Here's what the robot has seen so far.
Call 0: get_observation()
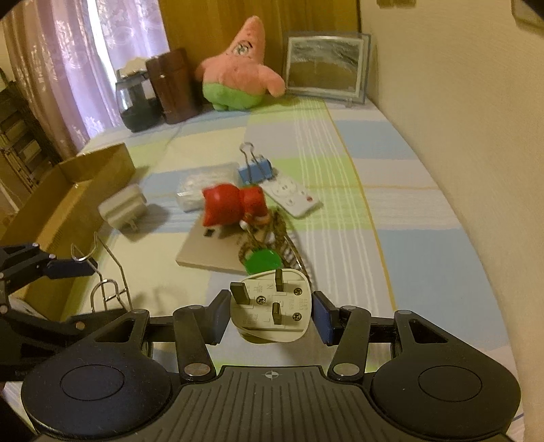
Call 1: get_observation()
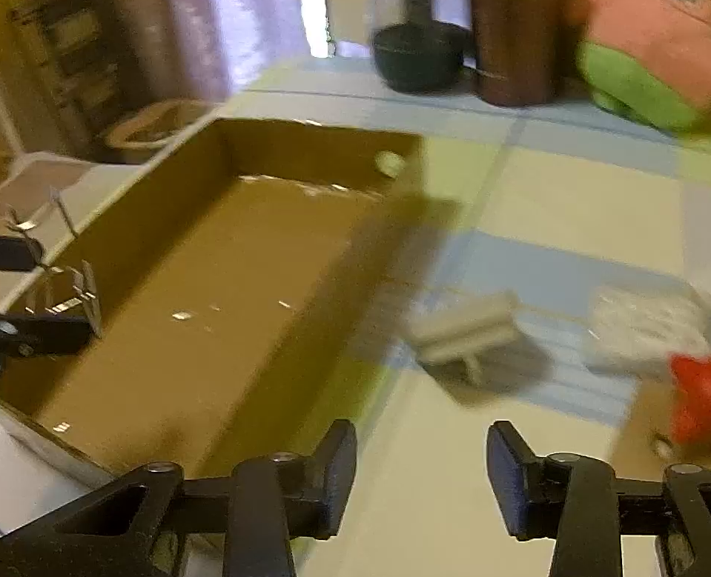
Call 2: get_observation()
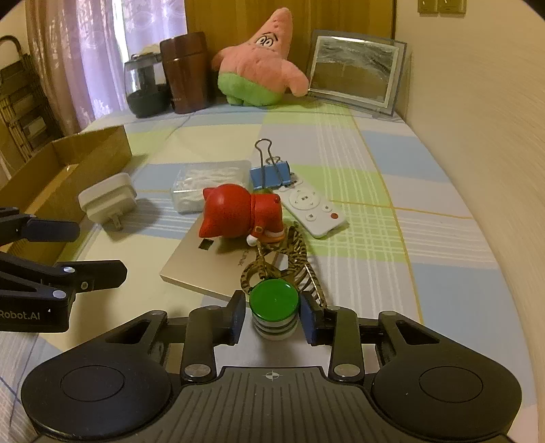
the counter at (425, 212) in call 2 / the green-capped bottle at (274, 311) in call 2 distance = 22.2 cm
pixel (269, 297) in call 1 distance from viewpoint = 40.4 cm
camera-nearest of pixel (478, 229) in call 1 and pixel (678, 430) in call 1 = Pixel (678, 430) in call 1
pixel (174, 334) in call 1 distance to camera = 38.8 cm
